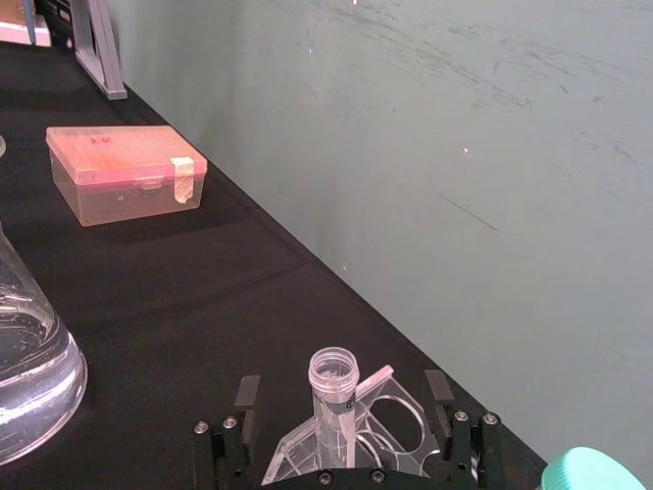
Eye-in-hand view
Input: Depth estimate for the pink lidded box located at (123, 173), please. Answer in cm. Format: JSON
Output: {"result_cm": 33.8}
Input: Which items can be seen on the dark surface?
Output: Lidded box, glass flask, clear tube, clear rack, teal cap
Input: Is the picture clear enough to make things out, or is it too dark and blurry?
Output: It is bright and clear enough to make out the objects easily.
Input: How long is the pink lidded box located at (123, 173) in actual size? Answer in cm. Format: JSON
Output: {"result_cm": 13.7}
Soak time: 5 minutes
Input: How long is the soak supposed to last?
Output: 5 minutes
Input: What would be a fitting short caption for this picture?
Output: Gripper near a clear tube in a rack
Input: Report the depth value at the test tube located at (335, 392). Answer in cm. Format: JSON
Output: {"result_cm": 14.2}
